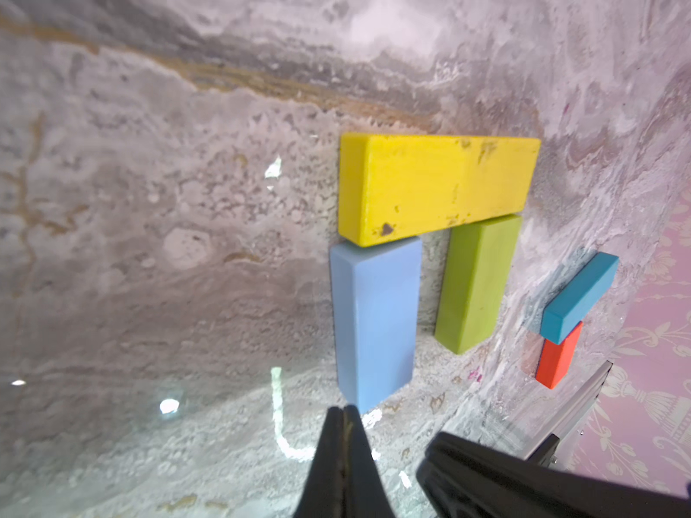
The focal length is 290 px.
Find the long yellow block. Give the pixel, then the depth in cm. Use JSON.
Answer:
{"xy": [439, 188], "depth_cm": 9.4}

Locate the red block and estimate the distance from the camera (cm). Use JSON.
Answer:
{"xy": [557, 357], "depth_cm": 25.3}

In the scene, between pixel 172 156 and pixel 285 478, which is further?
pixel 285 478

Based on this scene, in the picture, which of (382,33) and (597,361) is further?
(597,361)

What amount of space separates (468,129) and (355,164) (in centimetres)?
6.2

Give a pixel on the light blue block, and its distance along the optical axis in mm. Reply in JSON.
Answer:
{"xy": [373, 319], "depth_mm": 96}

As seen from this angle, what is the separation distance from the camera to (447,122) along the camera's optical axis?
10.6 cm

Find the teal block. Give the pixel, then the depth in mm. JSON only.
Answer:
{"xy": [580, 296], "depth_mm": 231}

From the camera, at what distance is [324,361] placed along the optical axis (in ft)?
0.366

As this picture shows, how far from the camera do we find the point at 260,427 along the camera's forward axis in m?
0.104

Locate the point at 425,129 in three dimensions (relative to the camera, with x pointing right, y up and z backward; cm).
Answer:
(2.8, 4.2, -10.1)

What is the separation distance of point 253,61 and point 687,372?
70.8 cm

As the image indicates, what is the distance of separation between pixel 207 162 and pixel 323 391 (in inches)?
3.52

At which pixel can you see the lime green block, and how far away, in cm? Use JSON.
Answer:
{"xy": [474, 282], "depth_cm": 12.5}

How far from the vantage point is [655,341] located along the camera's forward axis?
1.573ft

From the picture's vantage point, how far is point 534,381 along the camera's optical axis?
0.283 meters

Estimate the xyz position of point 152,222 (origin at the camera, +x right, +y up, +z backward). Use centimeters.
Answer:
(-4.4, 0.8, -6.5)

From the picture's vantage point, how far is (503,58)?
11.1 cm

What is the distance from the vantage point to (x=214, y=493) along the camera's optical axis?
0.336 ft

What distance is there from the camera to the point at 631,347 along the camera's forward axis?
0.507 m

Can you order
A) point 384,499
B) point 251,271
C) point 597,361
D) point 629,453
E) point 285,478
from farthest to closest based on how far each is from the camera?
point 629,453 → point 597,361 → point 285,478 → point 251,271 → point 384,499

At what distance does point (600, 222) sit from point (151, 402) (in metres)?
0.314
